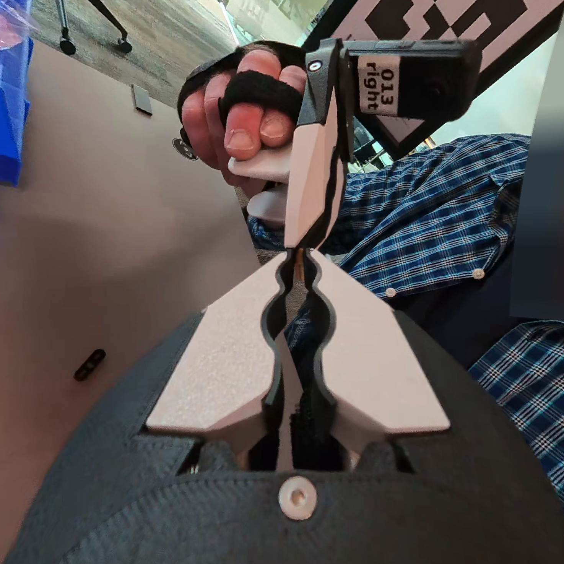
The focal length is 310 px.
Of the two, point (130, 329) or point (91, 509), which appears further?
point (130, 329)

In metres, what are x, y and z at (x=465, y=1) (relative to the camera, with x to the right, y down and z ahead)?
(0.248, -0.377, 0.403)

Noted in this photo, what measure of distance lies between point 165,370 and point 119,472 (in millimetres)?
24

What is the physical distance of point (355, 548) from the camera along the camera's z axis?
4.3 cm

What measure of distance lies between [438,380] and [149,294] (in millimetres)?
250

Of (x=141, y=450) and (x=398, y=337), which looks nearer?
(x=141, y=450)

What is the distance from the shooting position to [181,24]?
8.030ft

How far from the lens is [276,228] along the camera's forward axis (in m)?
0.399

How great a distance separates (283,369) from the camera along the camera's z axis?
1.081ft

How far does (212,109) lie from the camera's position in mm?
199

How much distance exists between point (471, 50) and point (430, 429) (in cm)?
22.1

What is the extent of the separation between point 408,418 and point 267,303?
5.2 centimetres

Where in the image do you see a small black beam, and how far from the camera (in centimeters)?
(89, 364), 21.2 centimeters

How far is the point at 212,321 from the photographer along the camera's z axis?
9.3cm

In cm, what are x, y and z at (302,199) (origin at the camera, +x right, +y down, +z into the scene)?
(1.0, -3.9, 14.7)

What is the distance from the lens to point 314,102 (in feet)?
0.522

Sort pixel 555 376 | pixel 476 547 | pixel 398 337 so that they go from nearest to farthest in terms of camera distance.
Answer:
pixel 476 547 < pixel 398 337 < pixel 555 376

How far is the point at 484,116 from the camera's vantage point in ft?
8.339
